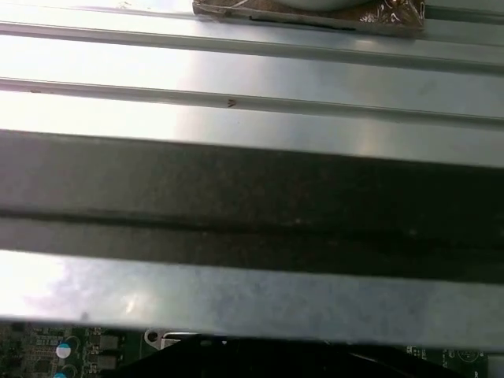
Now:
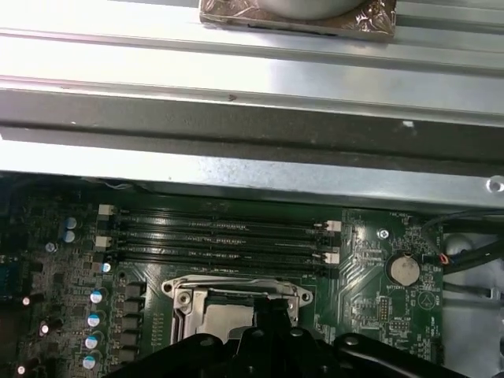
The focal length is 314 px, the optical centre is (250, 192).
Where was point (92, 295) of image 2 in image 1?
[59, 349]
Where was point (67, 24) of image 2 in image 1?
[36, 16]
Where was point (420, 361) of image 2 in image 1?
on the gripper
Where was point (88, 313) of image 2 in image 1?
[54, 370]
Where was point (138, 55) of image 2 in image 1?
[121, 53]
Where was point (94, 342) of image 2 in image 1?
out of view
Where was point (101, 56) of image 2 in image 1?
[77, 54]
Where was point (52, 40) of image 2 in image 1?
[18, 35]
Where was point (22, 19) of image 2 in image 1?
out of view
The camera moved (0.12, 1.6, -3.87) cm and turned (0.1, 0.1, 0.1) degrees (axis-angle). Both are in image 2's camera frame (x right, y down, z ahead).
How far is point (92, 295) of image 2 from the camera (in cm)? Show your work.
Same point in image 1: (59, 349)
Lens distortion: small
Without the rotation = (59, 349) rotated by (-0.1, -0.1, -0.1) degrees = (58, 350)
Disparity in y = 350 - 295 = 55 px
Pixels from centre = 350 - 192 = 158 px
Depth = (focal length * move down - pixels from centre * move ahead) / disparity = (314 * 1.6 - 158 * (-3.87)) / 55 = (502.4 - (-611.46)) / 55 = 1113.86 / 55 = 20.3 cm
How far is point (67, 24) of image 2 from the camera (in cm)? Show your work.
Same point in image 1: (36, 16)
Lens distortion: small
Without the rotation = (36, 16) rotated by (-0.1, -0.1, -0.1) degrees = (35, 17)
Disparity in x = 35 - 67 = -32 px
Pixels from centre = 35 - 250 = -215 px
Depth = (focal length * move right - pixels from centre * move ahead) / disparity = (314 * 0.12 - (-215) * (-3.87)) / (-32) = (37.68 - 832.05) / (-32) = -794.37 / (-32) = 24.8 cm
